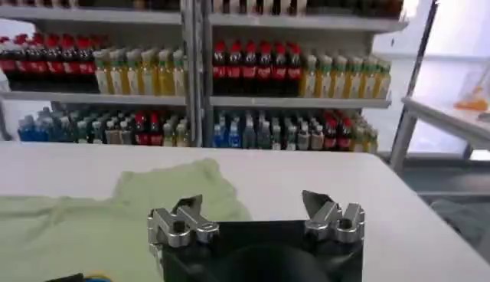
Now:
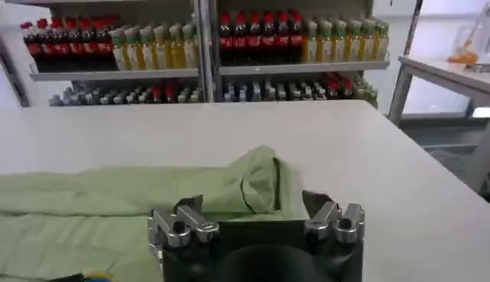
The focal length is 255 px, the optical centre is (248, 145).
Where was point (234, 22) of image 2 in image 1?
[229, 51]
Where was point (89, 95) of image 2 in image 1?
[66, 118]
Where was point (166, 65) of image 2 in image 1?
[152, 91]
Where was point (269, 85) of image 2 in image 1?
[263, 118]
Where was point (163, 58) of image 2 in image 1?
[150, 84]
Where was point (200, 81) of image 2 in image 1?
[189, 111]
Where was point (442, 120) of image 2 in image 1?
[440, 161]
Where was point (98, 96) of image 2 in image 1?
[76, 120]
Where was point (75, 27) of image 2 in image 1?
[56, 46]
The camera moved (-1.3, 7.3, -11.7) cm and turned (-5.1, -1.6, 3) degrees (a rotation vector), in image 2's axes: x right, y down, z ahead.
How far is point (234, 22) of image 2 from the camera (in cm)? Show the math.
In image 1: (229, 51)
Lens distortion: small
Without the rotation = (229, 51) rotated by (5.1, 1.6, -3) degrees = (230, 25)
Parallax in x = 230 - 234 = -4 px, too small to triangulate
Depth by eye ≈ 127.4 cm
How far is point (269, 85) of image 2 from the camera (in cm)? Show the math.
In image 1: (263, 118)
Lens distortion: small
Without the rotation = (263, 118) rotated by (5.1, 1.6, -3) degrees = (268, 94)
Parallax in y = 94 - 85 = 9 px, too small to triangulate
Depth by eye ≈ 150.6 cm
